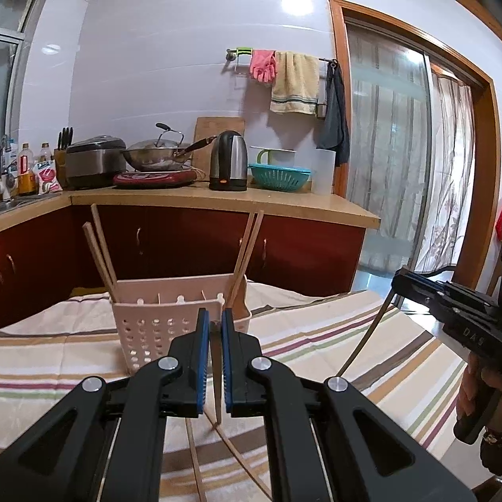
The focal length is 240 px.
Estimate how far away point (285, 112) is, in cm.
100.4
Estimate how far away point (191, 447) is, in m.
0.229
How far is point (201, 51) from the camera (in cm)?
100.8
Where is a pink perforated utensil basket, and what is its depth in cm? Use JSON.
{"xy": [155, 312], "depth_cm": 27.8}
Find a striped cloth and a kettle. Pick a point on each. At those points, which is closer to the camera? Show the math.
Striped cloth: pixel (62, 358), depth ≈ 33.6 cm
Kettle: pixel (228, 167), depth ≈ 84.4 cm
Comparison: 33.6 < 84.4
Closer to the camera: striped cloth
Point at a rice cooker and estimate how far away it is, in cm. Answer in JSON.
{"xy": [93, 161], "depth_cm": 91.7}
